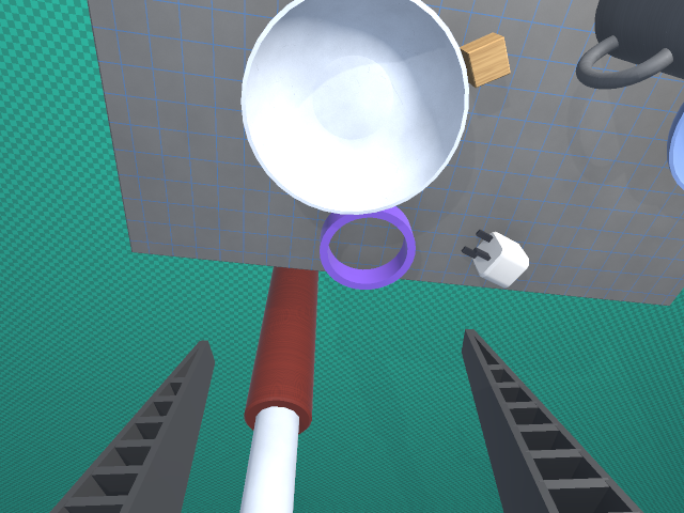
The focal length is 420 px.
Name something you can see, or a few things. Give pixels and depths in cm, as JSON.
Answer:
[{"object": "plug", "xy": [498, 259], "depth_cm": 38.5}, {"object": "bowl", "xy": [355, 102], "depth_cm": 33.7}, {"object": "mug", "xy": [635, 42], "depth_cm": 27.3}, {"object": "block", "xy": [485, 59], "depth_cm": 30.0}]

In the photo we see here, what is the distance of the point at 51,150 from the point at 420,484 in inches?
83.76

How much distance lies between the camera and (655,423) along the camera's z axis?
1866mm

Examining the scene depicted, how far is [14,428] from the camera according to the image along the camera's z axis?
1.796m

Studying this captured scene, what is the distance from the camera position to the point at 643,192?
393 mm

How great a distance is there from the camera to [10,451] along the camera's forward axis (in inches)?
74.65

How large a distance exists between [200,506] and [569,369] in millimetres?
1956

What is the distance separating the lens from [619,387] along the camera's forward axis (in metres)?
1.715

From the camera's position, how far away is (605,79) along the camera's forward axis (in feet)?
0.869

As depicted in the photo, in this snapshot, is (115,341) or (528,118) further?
(115,341)

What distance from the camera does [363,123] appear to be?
0.347 meters

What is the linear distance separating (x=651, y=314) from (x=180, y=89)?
1720 mm

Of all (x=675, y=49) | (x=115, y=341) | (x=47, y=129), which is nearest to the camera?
(x=675, y=49)

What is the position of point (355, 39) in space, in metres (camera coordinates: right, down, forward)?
(0.010, -0.162, 0.310)

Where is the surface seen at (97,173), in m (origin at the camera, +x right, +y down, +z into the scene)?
(-0.670, -0.227, 1.145)

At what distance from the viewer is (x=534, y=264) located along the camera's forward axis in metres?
0.439

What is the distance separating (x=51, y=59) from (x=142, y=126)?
889 millimetres

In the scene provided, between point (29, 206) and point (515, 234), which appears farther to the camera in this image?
point (29, 206)
